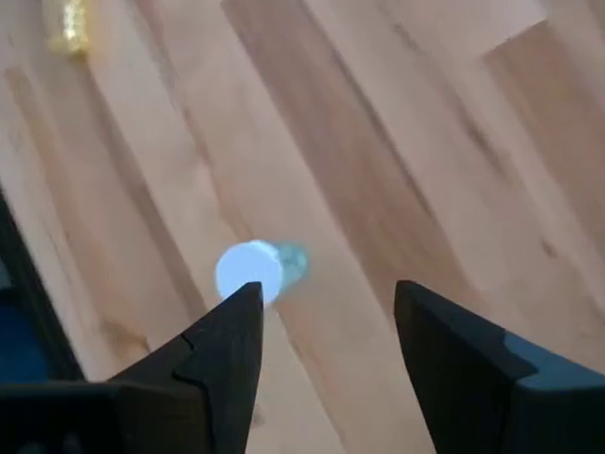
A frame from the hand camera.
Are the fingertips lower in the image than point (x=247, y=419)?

no

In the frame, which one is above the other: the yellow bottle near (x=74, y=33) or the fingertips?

the yellow bottle near (x=74, y=33)

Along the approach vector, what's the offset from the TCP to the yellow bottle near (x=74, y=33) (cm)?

17.2 cm

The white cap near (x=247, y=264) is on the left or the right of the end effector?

left

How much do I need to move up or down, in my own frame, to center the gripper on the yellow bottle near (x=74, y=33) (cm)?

7.9 cm up

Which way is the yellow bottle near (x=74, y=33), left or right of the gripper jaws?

left

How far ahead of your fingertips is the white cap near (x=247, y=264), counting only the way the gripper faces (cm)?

5.2 cm

